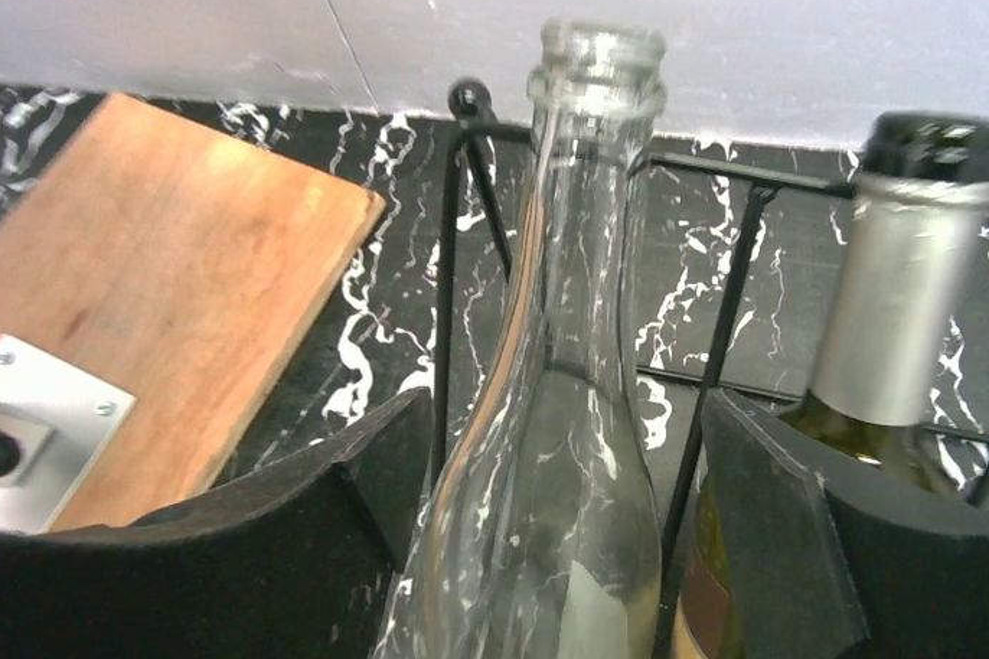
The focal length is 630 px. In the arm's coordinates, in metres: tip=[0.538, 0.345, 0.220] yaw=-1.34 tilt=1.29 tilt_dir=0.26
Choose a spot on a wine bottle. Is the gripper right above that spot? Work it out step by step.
Wine bottle: pixel (932, 173)
Where the gripper would land: (571, 415)
Error right in the picture ≈ 0.078 m
Error up in the picture ≈ 0.036 m
Picture right, in the arm's axes = (cos(yaw), sin(yaw)) = (cos(-1.34), sin(-1.34)) = (0.229, -0.973)
Picture up, in the arm's axes = (-sin(yaw), cos(yaw)) = (0.973, 0.229)
Move = error right * picture right + error up * picture up = 0.078 * (0.229, -0.973) + 0.036 * (0.973, 0.229) = (0.053, -0.068) m
Target = tip + move = (0.538, 0.345) + (0.053, -0.068) = (0.591, 0.277) m
Length of the move = sqrt(0.053^2 + (-0.068)^2) = 0.086 m
Lined up (within 0.02 m)? 0.086 >= 0.02, so no
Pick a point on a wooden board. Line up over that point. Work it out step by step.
Wooden board: pixel (154, 270)
Where the gripper would land: (571, 415)
Error right in the picture ≈ -0.266 m
Error up in the picture ≈ 0.140 m
Picture right, in the arm's axes = (cos(yaw), sin(yaw)) = (cos(-1.34), sin(-1.34)) = (0.229, -0.973)
Picture up, in the arm's axes = (-sin(yaw), cos(yaw)) = (0.973, 0.229)
Move = error right * picture right + error up * picture up = -0.266 * (0.229, -0.973) + 0.140 * (0.973, 0.229) = (0.075, 0.291) m
Target = tip + move = (0.538, 0.345) + (0.075, 0.291) = (0.613, 0.636) m
Length of the move = sqrt(0.075^2 + 0.291^2) = 0.301 m
Already lined up (within 0.02 m)? 0.301 >= 0.02, so no
